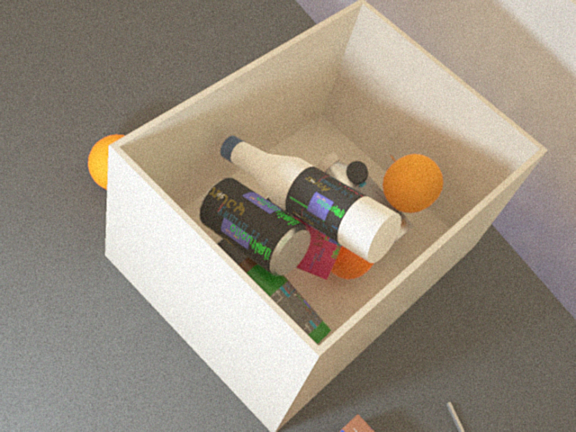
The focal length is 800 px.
The distance from the can seen at (255, 226) to pixel (343, 362) is 18.8 cm.
The distance from the camera to the can seen at (255, 226) comes out to 88.3 cm.
In camera coordinates, pixel (346, 161) has a depth of 114.6 cm.
